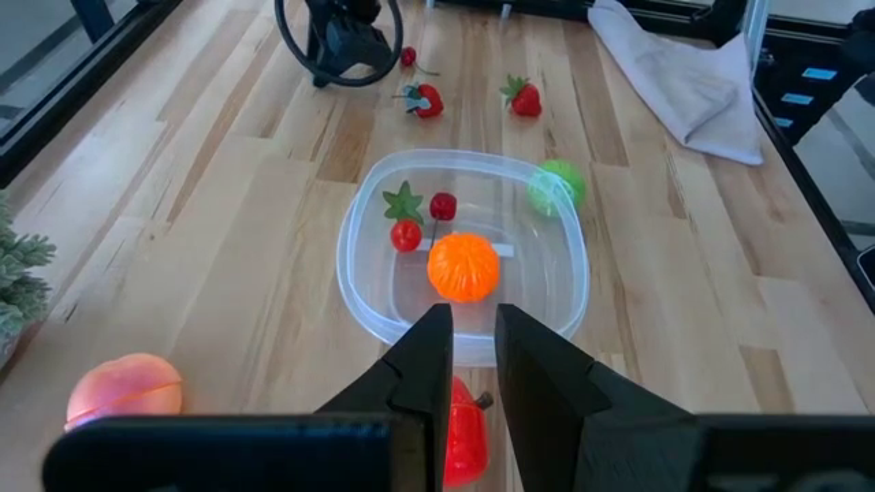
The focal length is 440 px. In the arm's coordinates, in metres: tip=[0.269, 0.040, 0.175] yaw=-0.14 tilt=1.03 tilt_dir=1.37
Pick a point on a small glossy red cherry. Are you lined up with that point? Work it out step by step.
Small glossy red cherry: pixel (443, 207)
Where the gripper would land if lowered vertically: (428, 485)
Gap right in the image ≈ 0.007 m
Gap up in the image ≈ 0.201 m
Image right, in the arm's axes = (cos(yaw), sin(yaw)) = (cos(-0.14), sin(-0.14)) = (0.990, -0.140)
Image up, in the arm's axes = (-sin(yaw), cos(yaw)) = (0.140, 0.990)
Move = gap right * image right + gap up * image up = 0.007 * (0.990, -0.140) + 0.201 * (0.140, 0.990) = (0.035, 0.198) m
New position = tip + move = (0.269, 0.040) + (0.035, 0.198) = (0.304, 0.238) m
Distance to move = sqrt(0.035^2 + 0.198^2) = 0.201 m
Lined up (within 0.02 m)? 0.201 >= 0.02, so no
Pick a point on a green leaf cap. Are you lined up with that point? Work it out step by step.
Green leaf cap: pixel (402, 202)
Where the gripper would land if lowered vertically: (428, 485)
Gap right in the image ≈ -0.027 m
Gap up in the image ≈ 0.212 m
Image right, in the arm's axes = (cos(yaw), sin(yaw)) = (cos(-0.14), sin(-0.14)) = (0.990, -0.140)
Image up, in the arm's axes = (-sin(yaw), cos(yaw)) = (0.140, 0.990)
Move = gap right * image right + gap up * image up = -0.027 * (0.990, -0.140) + 0.212 * (0.140, 0.990) = (0.003, 0.214) m
New position = tip + move = (0.269, 0.040) + (0.003, 0.214) = (0.272, 0.254) m
Distance to move = sqrt(0.003^2 + 0.214^2) = 0.214 m
Lined up (within 0.02 m)? 0.214 >= 0.02, so no
